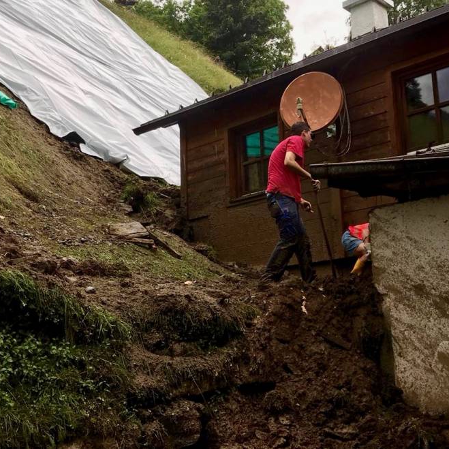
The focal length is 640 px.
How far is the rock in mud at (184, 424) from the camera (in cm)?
447.7
